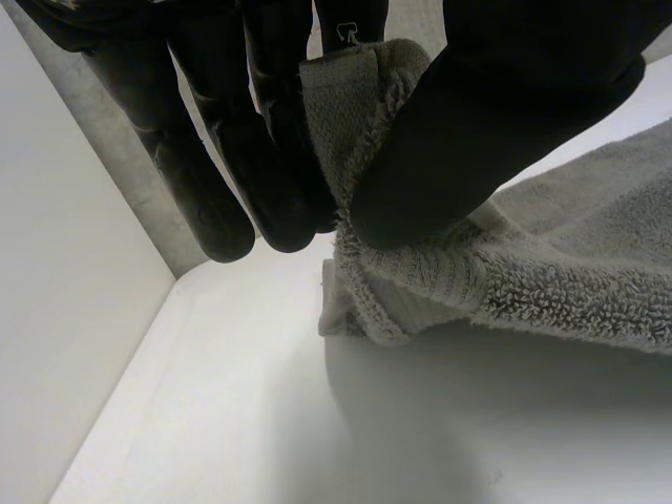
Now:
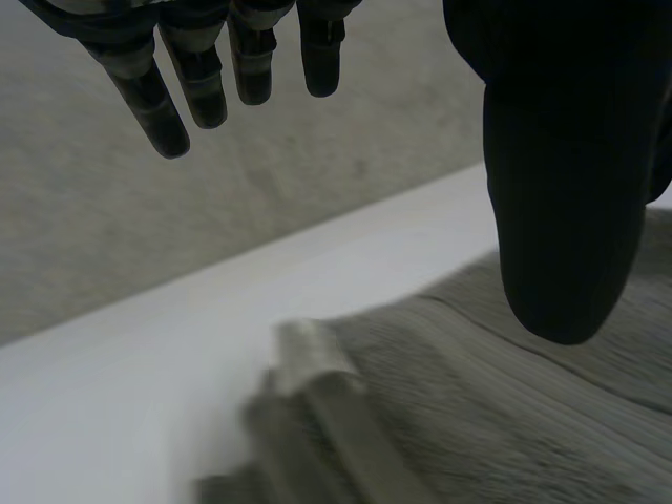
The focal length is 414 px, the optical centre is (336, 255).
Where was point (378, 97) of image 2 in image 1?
out of view
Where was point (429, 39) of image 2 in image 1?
out of view
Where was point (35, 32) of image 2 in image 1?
out of view
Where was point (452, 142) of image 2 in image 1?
out of view
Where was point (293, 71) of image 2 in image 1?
out of view
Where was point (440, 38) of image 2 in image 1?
out of view
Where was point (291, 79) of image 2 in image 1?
out of view
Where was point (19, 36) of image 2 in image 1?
out of view
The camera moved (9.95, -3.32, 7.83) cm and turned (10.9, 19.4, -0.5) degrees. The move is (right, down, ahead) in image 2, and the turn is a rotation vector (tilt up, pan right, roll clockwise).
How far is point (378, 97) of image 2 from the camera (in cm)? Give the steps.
Same point in image 1: out of view, so can't triangulate
Estimated depth ≈ 73.7 cm
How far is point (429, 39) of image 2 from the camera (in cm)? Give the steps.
Same point in image 1: out of view, so can't triangulate
Estimated depth ≈ 76.3 cm
